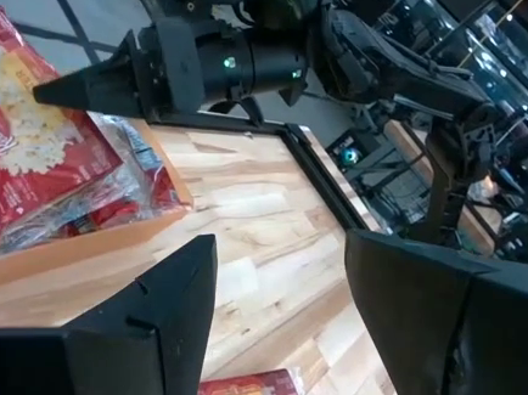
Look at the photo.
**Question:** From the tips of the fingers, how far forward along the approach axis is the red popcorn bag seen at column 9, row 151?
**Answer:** 17.5cm

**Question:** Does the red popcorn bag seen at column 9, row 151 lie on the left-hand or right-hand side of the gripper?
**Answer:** Left

